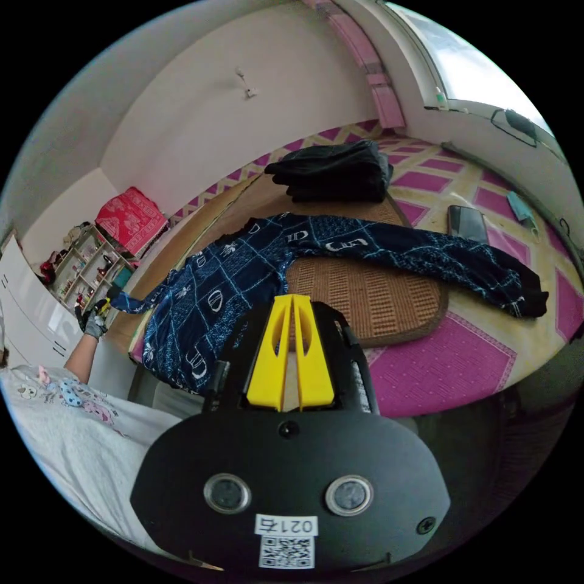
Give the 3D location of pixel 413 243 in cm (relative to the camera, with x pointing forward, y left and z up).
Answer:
(31.6, -26.2, 11.8)

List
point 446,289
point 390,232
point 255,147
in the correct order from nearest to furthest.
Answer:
point 446,289
point 390,232
point 255,147

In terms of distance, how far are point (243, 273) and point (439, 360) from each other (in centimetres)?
53.8

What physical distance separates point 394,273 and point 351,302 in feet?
0.359

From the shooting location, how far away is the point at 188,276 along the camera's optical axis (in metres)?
0.700

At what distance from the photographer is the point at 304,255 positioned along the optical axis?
46.4 centimetres

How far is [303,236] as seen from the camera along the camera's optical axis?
51.5 cm

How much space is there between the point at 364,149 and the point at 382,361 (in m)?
0.631

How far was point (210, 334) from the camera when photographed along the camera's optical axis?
0.416 metres

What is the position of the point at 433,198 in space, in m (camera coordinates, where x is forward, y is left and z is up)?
(0.418, -0.475, 0.341)

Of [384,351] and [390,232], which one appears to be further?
[390,232]

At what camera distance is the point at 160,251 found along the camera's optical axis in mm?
1586

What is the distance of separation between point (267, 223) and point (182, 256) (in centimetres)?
64.1

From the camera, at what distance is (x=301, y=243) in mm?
473

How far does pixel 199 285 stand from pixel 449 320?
739 mm

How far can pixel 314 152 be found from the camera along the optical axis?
0.575 metres

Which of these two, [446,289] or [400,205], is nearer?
[446,289]

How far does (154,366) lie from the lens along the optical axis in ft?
1.561

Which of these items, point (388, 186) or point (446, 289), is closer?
point (446, 289)

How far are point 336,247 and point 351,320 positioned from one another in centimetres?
18.4

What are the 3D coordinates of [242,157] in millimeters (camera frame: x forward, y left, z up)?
(1746, 681, 1806)

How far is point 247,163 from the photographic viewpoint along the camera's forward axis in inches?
70.93

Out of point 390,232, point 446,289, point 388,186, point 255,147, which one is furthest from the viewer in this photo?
point 255,147
